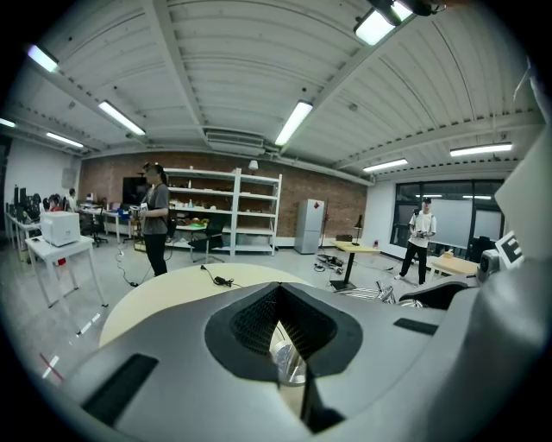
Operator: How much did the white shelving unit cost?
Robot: I can't tell its cost from the photo.
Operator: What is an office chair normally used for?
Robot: It is normally used for sitting on, often at a desk.
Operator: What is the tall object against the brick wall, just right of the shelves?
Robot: A refrigerator.
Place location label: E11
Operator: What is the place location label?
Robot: E11
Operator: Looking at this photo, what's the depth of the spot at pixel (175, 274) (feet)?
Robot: roughly 1.9 feet
